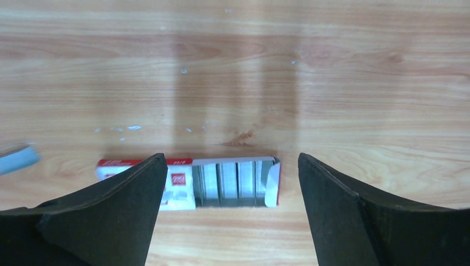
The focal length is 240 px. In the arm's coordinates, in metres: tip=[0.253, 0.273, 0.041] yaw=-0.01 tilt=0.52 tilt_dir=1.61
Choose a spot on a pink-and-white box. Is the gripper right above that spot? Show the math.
Pink-and-white box: pixel (178, 183)
Going straight down, the gripper lands at: (225, 145)
Gap right in the picture ~ -0.033 m
Gap up in the picture ~ -0.025 m
Picture right, in the arm's axes = (cos(yaw), sin(yaw)) = (cos(-0.01), sin(-0.01)) = (1.000, -0.010)
Picture up, in the arm's axes = (-sin(yaw), cos(yaw)) = (0.010, 1.000)
Move = gap right * picture right + gap up * picture up = -0.033 * (1.000, -0.010) + (-0.025) * (0.010, 1.000) = (-0.033, -0.025) m
Target = tip + move = (0.253, 0.273) + (-0.033, -0.025) = (0.220, 0.248) m
Length of the move = sqrt((-0.033)**2 + (-0.025)**2) = 0.041 m
Lined up (within 0.02 m)? 0.041 >= 0.02, so no
